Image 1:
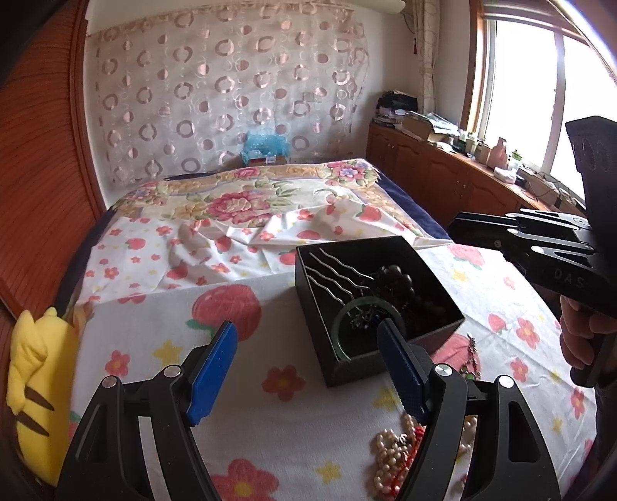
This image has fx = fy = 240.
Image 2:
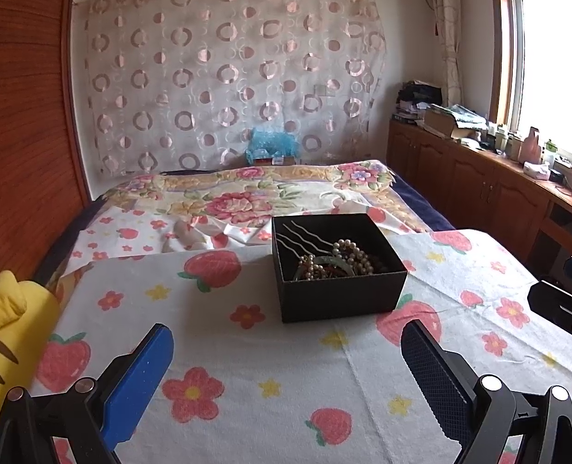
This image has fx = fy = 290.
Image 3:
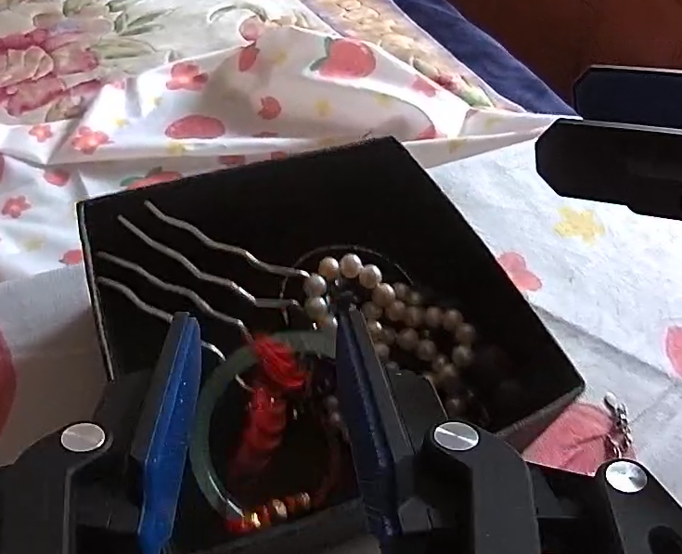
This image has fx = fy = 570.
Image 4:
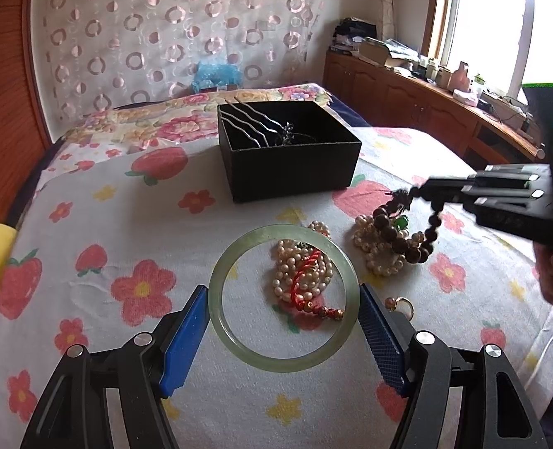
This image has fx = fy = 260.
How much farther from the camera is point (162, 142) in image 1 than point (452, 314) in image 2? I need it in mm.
1172 millimeters
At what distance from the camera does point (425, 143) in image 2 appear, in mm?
1763 millimeters
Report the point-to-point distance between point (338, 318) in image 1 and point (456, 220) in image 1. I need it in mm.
133 millimeters
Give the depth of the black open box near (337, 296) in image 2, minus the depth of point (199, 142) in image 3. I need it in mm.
-428 millimeters
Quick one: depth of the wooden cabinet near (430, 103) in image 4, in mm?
1163 millimeters
